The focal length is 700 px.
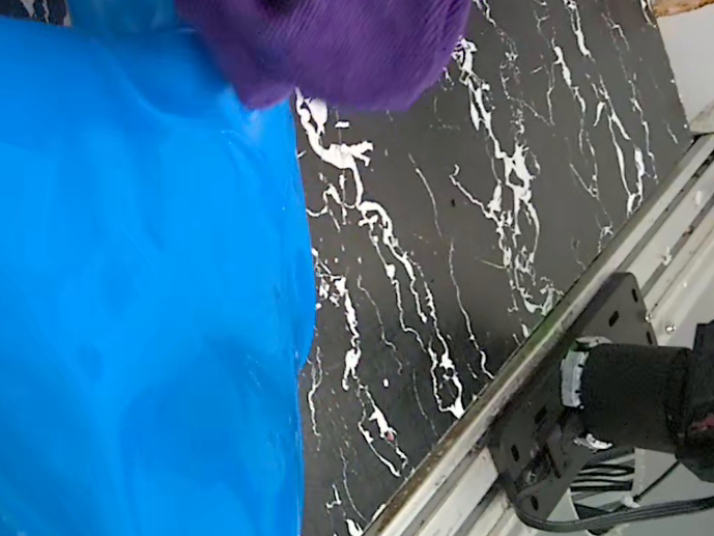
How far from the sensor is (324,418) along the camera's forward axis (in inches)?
15.16

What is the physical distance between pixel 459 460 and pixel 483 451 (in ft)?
0.077

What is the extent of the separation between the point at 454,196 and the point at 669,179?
283mm

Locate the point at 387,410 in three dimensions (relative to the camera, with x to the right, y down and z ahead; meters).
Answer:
(0.012, 0.075, 0.421)

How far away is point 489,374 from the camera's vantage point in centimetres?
49.2

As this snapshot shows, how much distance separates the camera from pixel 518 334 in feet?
1.698

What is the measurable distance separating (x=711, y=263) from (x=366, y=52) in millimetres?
618

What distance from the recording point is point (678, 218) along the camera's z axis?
0.684m

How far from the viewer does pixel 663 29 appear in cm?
72.3

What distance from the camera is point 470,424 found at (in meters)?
0.476

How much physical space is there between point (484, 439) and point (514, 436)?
0.065 ft

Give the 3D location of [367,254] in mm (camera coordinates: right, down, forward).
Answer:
(1, -7, 413)

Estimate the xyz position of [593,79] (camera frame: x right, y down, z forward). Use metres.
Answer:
(0.164, -0.134, 0.600)

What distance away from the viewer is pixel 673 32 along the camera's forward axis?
2.363 ft

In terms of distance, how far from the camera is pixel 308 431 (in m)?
0.376

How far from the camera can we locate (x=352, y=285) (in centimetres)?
40.3

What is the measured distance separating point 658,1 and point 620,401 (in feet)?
1.218

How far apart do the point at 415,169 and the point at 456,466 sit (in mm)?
170
